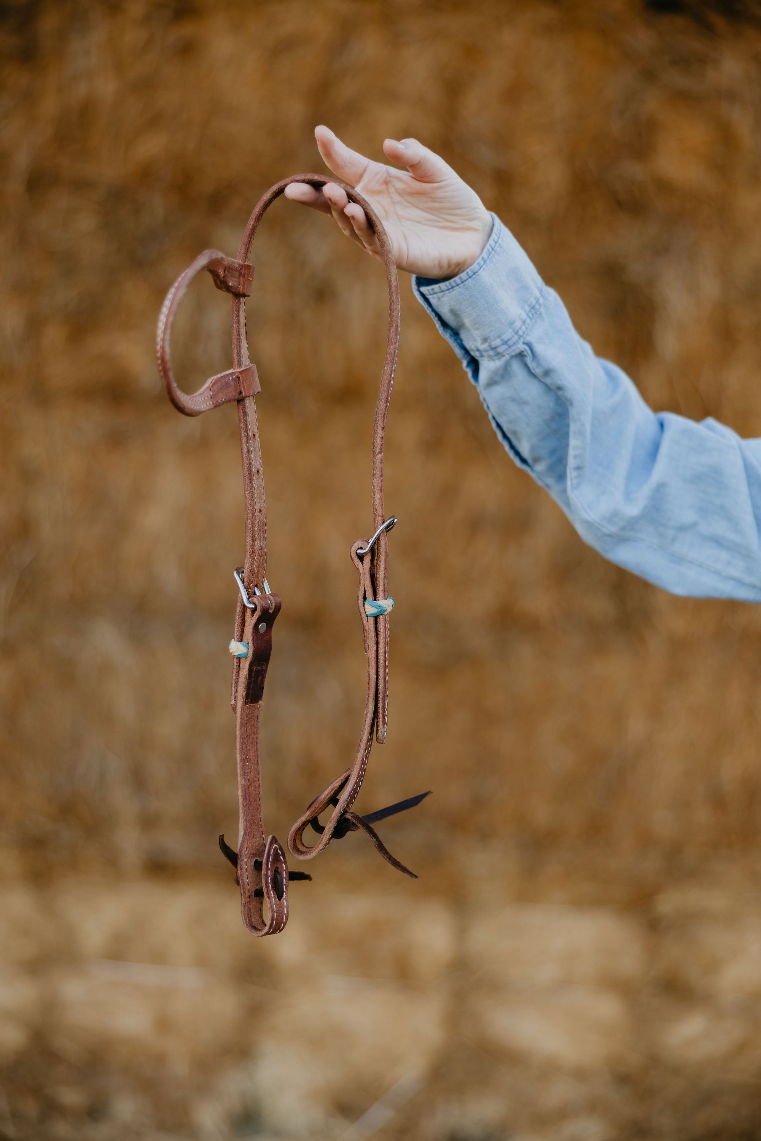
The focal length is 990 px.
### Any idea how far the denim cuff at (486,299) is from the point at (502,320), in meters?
0.023 m

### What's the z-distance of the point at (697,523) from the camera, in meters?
0.872 m

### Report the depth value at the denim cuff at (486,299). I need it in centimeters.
78.7 cm

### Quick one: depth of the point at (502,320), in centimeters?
79.9 cm

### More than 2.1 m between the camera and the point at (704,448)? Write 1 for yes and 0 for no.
0

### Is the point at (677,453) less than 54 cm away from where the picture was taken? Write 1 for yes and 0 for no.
0

